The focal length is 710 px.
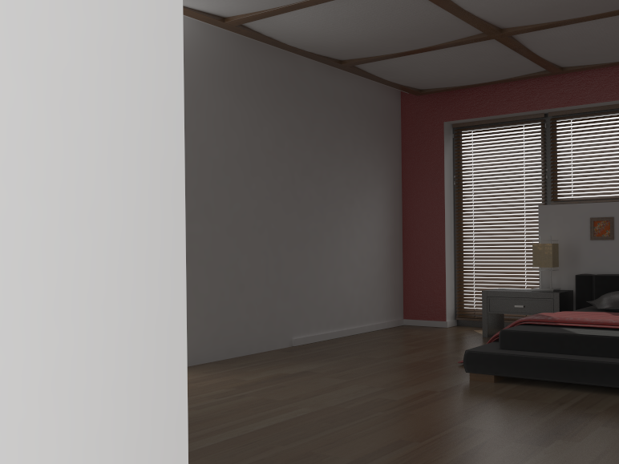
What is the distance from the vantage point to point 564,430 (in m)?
3.14

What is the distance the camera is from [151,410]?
0.56 m

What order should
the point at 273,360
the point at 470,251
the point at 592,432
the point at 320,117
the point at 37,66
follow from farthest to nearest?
the point at 470,251 > the point at 320,117 > the point at 273,360 > the point at 592,432 > the point at 37,66

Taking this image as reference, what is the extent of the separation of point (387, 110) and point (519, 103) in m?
1.32

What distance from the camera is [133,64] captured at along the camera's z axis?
0.56m

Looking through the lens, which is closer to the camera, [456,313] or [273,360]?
[273,360]

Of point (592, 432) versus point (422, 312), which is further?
point (422, 312)

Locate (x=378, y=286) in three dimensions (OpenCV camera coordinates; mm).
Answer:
(698, 549, 7129)

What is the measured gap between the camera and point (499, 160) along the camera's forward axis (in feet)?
23.2

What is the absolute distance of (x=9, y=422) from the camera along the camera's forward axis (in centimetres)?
47

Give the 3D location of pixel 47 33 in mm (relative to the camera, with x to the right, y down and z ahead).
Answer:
(-181, -137, 499)

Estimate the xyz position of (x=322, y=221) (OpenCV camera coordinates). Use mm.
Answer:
(120, -93, 6385)

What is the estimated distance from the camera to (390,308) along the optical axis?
7.31m

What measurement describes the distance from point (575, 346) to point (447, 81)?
10.3ft

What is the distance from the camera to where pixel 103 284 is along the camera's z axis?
53 cm

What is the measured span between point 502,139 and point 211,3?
3675 millimetres

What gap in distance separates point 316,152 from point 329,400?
2.96 meters

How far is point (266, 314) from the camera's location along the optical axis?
5.74 metres

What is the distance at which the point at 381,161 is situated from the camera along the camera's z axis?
722 cm

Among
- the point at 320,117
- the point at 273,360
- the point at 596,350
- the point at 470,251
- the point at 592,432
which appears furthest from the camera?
the point at 470,251

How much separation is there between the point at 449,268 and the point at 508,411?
384 cm

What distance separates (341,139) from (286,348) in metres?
2.05
